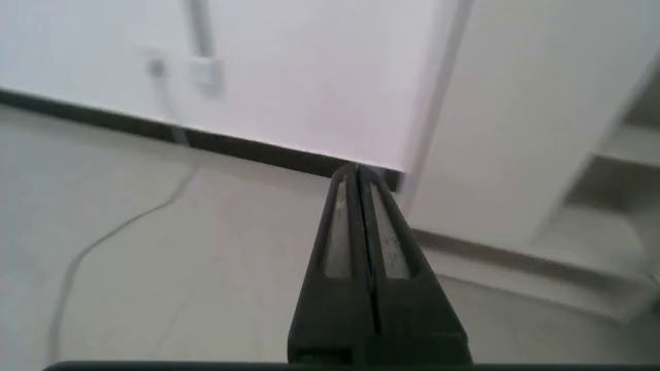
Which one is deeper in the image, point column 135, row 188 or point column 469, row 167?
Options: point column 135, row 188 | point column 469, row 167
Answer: point column 135, row 188
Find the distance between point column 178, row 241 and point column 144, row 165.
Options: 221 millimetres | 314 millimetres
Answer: 314 millimetres
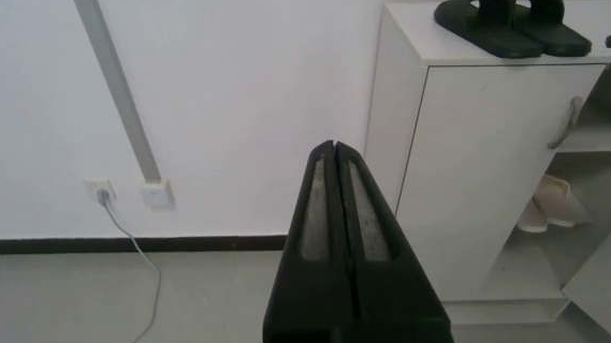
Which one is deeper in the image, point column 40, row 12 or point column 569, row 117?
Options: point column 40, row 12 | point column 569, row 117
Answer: point column 40, row 12
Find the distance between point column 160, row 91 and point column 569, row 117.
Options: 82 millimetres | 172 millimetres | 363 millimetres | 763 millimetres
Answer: 763 millimetres
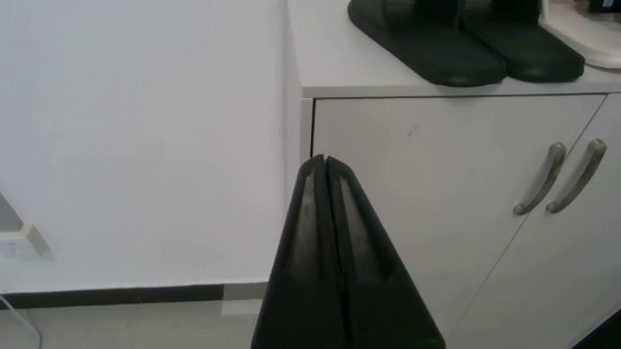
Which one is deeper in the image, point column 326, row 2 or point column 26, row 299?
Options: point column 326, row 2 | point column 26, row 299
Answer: point column 26, row 299
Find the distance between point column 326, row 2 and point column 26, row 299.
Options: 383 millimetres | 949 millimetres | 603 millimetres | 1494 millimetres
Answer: 949 millimetres
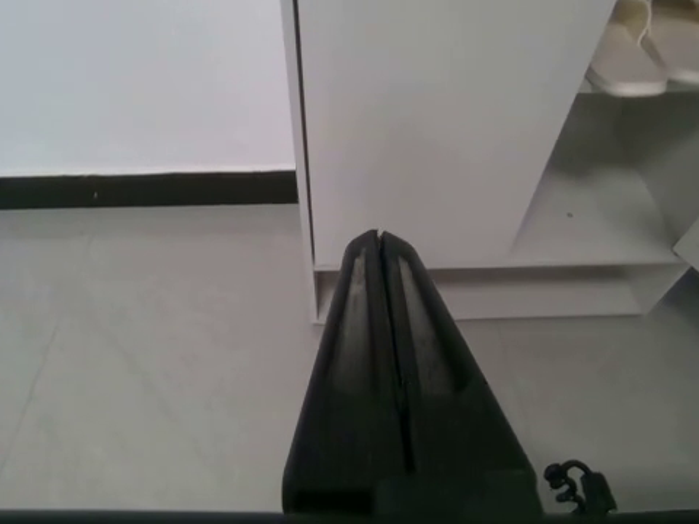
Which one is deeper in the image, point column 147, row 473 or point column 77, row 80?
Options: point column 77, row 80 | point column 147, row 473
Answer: point column 77, row 80
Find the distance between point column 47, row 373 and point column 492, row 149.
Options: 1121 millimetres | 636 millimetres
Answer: 636 millimetres
